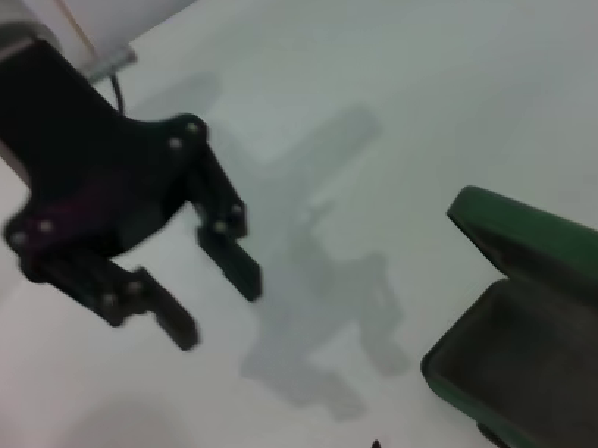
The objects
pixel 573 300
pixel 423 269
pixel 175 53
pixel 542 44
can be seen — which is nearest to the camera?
pixel 573 300

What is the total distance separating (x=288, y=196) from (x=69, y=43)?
33.0cm

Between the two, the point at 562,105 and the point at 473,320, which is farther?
the point at 562,105

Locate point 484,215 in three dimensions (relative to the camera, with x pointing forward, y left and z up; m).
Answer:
(0.364, -0.076, 0.004)

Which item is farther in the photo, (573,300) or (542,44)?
(542,44)

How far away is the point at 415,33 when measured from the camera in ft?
2.106

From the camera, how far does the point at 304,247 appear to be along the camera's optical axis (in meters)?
0.521

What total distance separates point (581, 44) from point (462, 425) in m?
0.281

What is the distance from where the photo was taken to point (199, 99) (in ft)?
2.254

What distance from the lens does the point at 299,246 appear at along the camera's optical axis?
0.524 meters

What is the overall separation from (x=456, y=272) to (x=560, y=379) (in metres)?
0.096

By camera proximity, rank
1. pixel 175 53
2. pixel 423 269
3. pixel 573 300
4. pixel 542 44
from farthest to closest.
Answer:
pixel 175 53, pixel 542 44, pixel 423 269, pixel 573 300

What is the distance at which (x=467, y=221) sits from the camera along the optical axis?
0.369 metres

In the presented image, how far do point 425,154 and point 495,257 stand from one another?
0.148 metres

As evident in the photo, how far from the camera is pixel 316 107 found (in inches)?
24.42

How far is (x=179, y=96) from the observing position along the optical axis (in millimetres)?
702

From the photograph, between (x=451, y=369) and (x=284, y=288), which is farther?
(x=284, y=288)

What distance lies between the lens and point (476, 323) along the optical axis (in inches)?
16.31

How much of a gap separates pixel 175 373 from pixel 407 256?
140mm

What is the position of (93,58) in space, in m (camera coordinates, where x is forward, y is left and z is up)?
(0.796, 0.181, 0.147)

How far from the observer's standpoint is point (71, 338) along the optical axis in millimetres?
539

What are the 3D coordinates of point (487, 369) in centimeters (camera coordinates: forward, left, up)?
(40.0, -8.5, -6.6)

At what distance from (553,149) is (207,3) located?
40.7 centimetres
